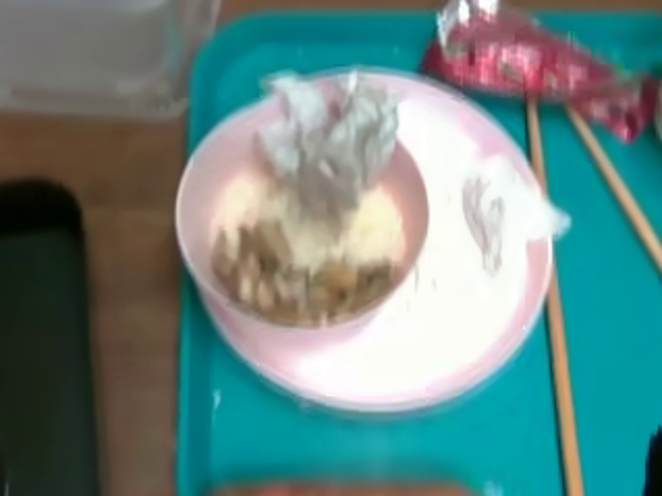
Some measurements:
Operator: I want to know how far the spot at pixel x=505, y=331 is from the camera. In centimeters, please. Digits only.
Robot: 34.1
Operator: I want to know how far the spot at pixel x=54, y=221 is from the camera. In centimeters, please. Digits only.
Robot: 35.5
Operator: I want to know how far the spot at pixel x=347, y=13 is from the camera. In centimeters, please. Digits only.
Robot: 40.2
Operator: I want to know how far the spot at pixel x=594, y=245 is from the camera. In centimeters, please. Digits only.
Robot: 37.3
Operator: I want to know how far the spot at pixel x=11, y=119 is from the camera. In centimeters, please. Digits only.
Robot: 38.0
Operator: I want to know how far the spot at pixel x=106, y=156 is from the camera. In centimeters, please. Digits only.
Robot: 37.6
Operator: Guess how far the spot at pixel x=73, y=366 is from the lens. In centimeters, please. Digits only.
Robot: 33.0
